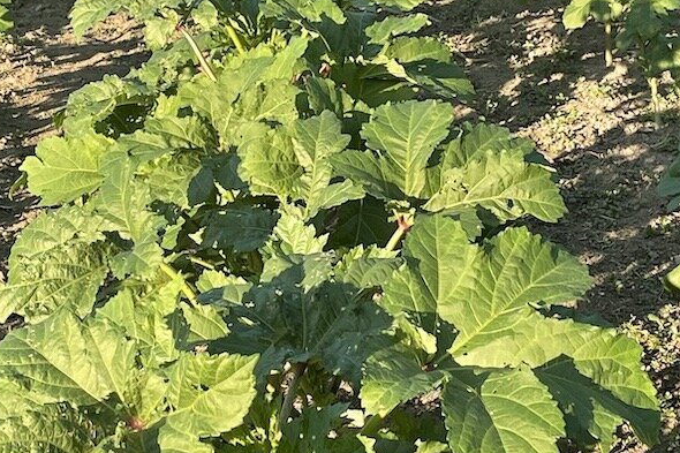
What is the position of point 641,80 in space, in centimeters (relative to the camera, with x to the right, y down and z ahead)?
(186, -90, 595)

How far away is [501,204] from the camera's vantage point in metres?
1.89

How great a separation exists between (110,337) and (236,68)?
1.09m

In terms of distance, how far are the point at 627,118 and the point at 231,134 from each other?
391cm

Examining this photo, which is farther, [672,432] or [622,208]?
[622,208]

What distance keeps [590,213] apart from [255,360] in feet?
12.7

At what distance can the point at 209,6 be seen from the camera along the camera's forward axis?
2576mm

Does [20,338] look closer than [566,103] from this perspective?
Yes

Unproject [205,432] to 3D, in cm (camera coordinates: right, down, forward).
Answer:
(-19, 29, 134)

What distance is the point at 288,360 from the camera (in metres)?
1.54

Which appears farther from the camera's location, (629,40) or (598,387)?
(629,40)

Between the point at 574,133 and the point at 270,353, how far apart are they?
4.34 meters

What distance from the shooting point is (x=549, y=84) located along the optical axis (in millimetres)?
6057

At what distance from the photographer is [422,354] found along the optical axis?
1563 mm

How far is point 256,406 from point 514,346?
434mm

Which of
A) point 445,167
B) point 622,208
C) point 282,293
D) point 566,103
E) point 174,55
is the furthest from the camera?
point 566,103

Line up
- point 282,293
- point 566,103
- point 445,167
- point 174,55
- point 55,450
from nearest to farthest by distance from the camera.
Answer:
point 55,450 → point 282,293 → point 445,167 → point 174,55 → point 566,103

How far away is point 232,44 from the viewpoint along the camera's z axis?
2.98 meters

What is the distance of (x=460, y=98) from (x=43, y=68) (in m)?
4.98

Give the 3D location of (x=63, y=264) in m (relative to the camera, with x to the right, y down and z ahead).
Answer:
(-0.56, 0.08, 1.95)

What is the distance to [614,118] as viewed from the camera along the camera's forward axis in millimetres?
5642

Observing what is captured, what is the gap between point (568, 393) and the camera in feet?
4.91

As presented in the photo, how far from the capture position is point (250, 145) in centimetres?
204
